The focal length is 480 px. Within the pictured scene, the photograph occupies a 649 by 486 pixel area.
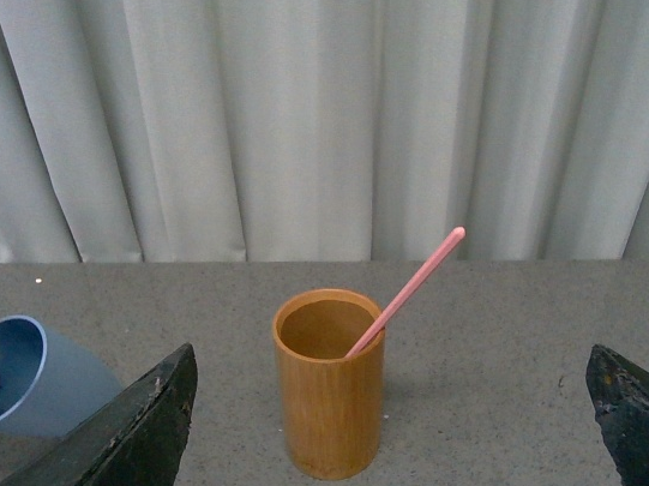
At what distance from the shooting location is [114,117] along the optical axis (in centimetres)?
58.4

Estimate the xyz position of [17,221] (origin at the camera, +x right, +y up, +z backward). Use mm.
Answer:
(-402, 28, -636)

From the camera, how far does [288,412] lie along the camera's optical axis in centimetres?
35.3

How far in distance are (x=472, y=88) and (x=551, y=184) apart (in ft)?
0.562

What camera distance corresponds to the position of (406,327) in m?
0.533

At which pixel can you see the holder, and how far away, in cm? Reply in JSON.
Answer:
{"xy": [329, 400], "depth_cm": 32.6}

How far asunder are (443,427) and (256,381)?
0.182m

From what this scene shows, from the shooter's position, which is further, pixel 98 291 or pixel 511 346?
pixel 98 291

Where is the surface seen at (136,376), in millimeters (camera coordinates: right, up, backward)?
(-188, -134, -481)

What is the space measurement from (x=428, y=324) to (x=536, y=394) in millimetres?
135

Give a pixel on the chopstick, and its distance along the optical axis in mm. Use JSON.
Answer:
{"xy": [412, 287], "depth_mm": 306}

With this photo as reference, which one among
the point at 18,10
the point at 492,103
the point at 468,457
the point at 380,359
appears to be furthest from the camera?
the point at 492,103

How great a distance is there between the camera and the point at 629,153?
1.910 feet

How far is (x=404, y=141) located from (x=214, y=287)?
1.000ft

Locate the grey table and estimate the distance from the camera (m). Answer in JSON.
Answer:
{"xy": [486, 436], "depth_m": 0.406}

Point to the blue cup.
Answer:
(31,369)

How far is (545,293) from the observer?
58.4 centimetres

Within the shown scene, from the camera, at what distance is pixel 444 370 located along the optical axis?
18.69 inches

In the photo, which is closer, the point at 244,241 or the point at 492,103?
the point at 492,103

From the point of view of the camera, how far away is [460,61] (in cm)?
52.6

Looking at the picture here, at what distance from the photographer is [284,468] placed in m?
0.386
